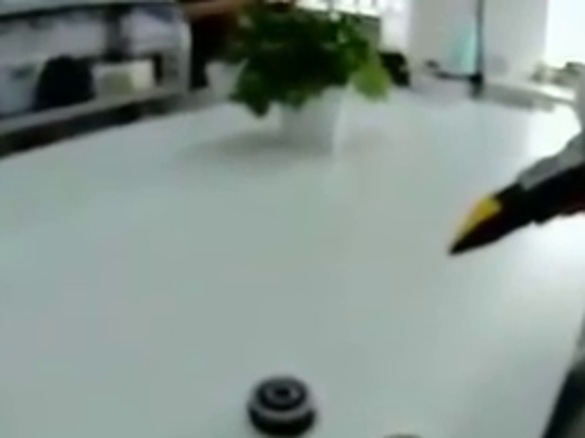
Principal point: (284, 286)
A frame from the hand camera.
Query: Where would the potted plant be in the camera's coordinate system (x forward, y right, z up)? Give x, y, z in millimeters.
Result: [850, 15, 426]
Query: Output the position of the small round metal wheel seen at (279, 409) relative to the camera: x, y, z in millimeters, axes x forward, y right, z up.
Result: [299, -8, -76]
